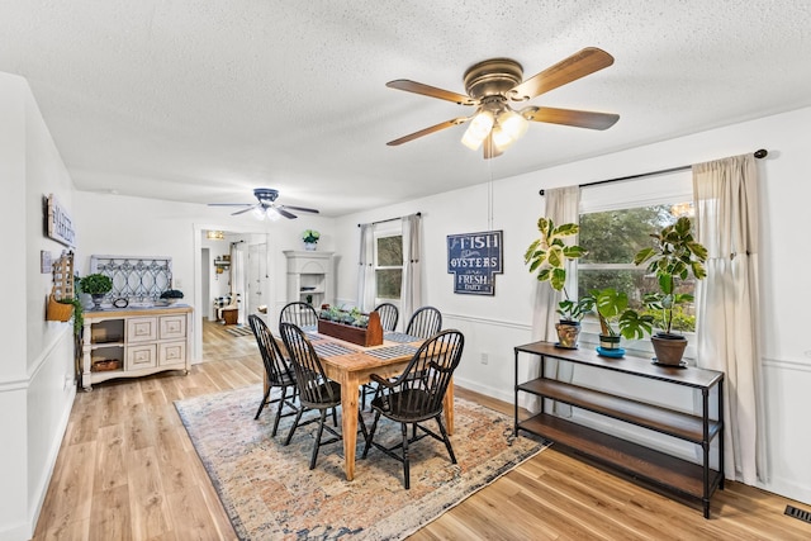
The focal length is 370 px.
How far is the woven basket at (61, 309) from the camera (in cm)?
248.2
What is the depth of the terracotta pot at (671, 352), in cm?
257.0
